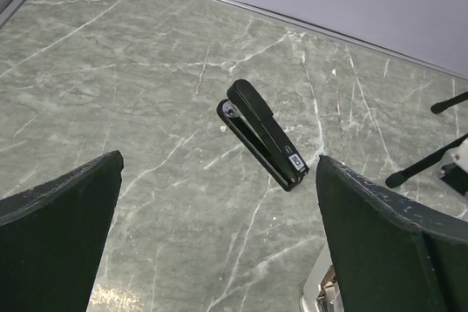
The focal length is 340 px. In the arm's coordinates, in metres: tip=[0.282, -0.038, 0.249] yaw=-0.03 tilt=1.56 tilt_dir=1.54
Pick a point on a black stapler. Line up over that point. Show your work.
Black stapler: at (261, 132)
Spot straight below the gripper: (155, 287)
Offset right in the image ≈ 0.100 m
Offset up in the image ≈ 0.178 m
Image right, in the arm's axes = (cos(yaw), sin(yaw)) = (cos(-0.03), sin(-0.03)) = (1.000, -0.030)
Image up, in the arm's axes = (-sin(yaw), cos(yaw)) = (0.030, 1.000)
Move = offset right × image right + offset up × image up = 0.100 × (1.000, -0.030) + 0.178 × (0.030, 1.000) = (0.105, 0.175) m
Goal = tip + move = (0.282, -0.038) + (0.105, 0.175) = (0.387, 0.137) m
Distance to move = √(0.105² + 0.175²) = 0.204 m
Lined up before the move (within 0.02 m)? 0.204 ≥ 0.02, so no
